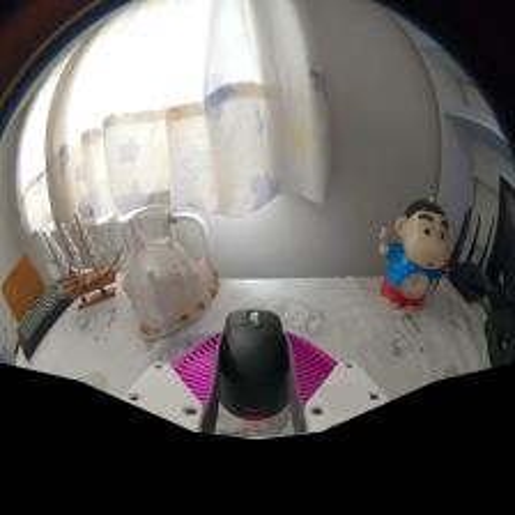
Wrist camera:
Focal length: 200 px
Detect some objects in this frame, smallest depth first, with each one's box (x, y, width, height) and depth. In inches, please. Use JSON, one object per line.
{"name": "cartoon boy figurine", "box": [379, 198, 69, 112], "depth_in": 11.0}
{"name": "white conch shell", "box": [122, 218, 96, 122], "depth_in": 11.5}

